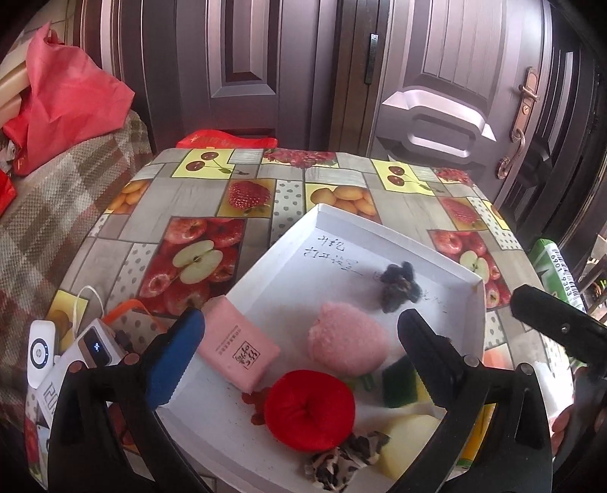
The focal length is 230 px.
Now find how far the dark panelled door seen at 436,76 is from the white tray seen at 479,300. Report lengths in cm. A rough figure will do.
69 centimeters
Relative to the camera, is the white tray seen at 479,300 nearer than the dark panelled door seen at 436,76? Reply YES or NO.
YES
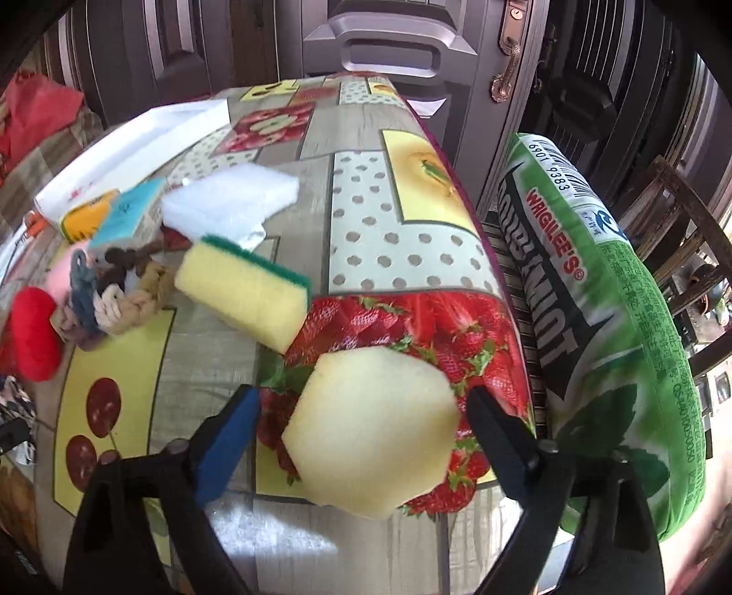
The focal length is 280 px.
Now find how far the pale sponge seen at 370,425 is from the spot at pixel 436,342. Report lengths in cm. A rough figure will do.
6 centimeters
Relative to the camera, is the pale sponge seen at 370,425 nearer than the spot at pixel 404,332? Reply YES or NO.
YES
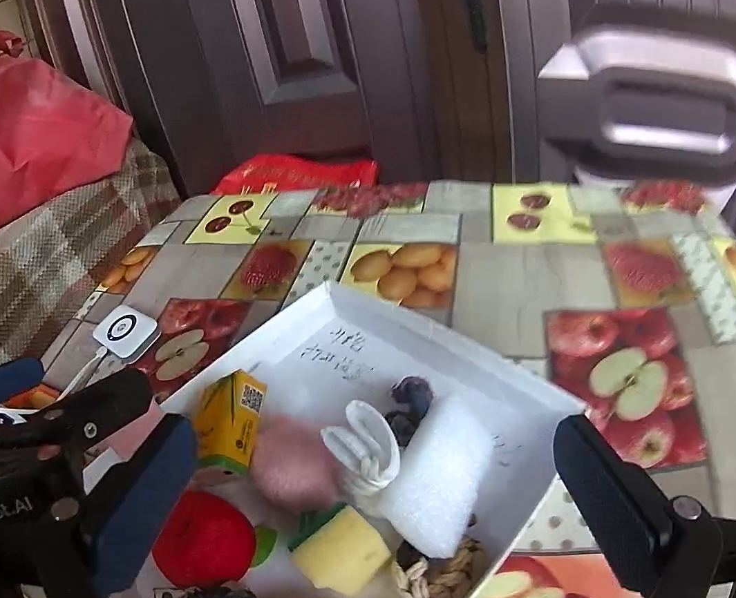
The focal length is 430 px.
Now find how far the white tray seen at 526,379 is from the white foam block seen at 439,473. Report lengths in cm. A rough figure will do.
10 centimeters
